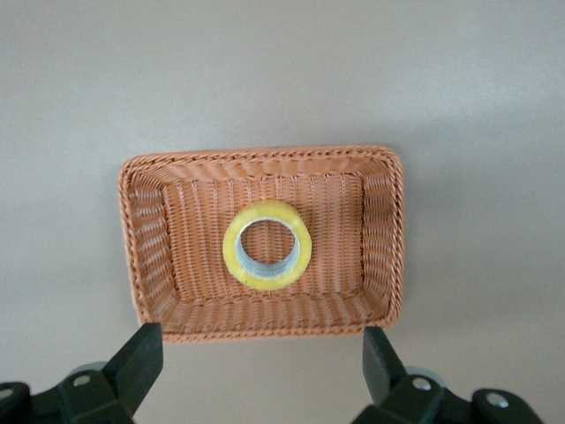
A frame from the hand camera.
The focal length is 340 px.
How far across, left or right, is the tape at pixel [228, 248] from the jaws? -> 6.2 cm left
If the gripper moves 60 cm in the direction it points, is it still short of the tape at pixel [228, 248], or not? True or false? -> false
